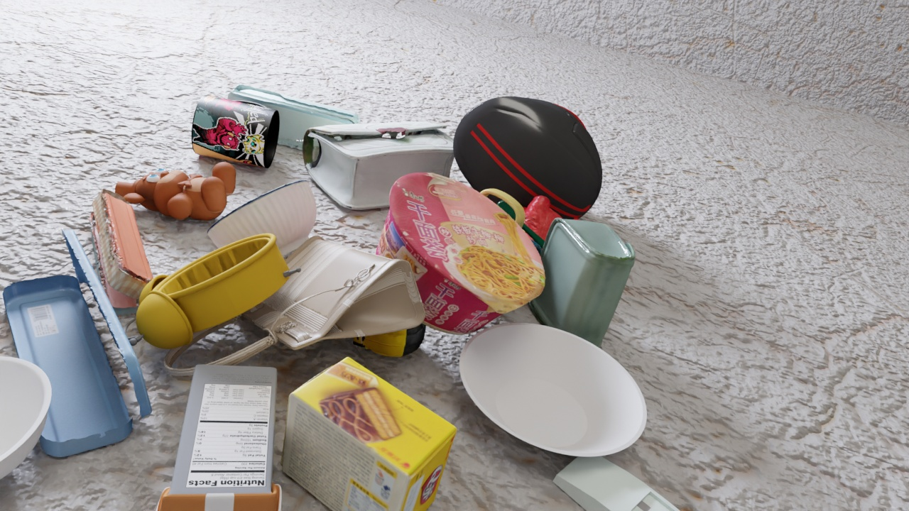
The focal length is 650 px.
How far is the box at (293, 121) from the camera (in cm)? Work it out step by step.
Opposite edges: (232, 90), (358, 122)
Actual size ≈ 19.9 cm
Apparent size = sqrt((358 - 232)^2 + (122 - 90)^2) = 130 px
Depth = focal length * actual size / apparent size = 650 * 19.9 / 130 = 99.5 cm
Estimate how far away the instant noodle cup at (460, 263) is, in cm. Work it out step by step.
Opposite edges: (376, 252), (538, 252)
Actual size ≈ 16.3 cm
Apparent size = 538 - 376 = 162 px
Depth = focal length * actual size / apparent size = 650 * 16.3 / 162 = 65.4 cm
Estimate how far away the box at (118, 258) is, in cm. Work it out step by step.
Opposite edges: (99, 193), (134, 311)
Actual size ≈ 12.4 cm
Apparent size = sqrt((134 - 99)^2 + (311 - 193)^2) = 123 px
Depth = focal length * actual size / apparent size = 650 * 12.4 / 123 = 65.5 cm
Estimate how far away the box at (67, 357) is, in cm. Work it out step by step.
Opposite edges: (63, 231), (118, 442)
Actual size ≈ 17.3 cm
Apparent size = sqrt((118 - 63)^2 + (442 - 231)^2) = 218 px
Depth = focal length * actual size / apparent size = 650 * 17.3 / 218 = 51.6 cm
